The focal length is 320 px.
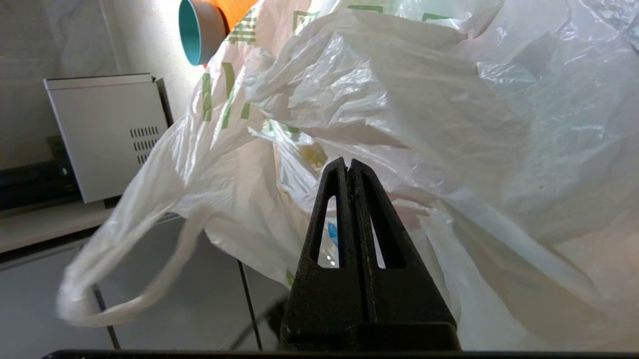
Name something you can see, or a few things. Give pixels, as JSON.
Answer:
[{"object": "bag", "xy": [399, 100]}]

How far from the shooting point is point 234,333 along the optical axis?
1.008m

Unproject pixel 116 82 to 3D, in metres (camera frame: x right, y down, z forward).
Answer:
(-0.555, -0.251, 0.868)

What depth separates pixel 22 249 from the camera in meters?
0.740

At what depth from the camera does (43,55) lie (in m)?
1.032

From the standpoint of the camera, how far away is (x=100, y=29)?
3.654ft

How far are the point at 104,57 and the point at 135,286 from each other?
0.824 meters

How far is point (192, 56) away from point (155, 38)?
40.7 centimetres

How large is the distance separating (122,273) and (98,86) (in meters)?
0.485

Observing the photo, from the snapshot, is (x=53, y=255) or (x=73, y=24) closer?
(x=53, y=255)

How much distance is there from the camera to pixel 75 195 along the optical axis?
3.408 feet

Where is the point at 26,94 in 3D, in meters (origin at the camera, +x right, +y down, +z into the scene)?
(-0.934, -0.253, 1.021)

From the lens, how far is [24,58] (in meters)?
1.005

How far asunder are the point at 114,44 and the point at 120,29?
0.073m

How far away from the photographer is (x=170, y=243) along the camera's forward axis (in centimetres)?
84.3

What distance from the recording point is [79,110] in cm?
82.6
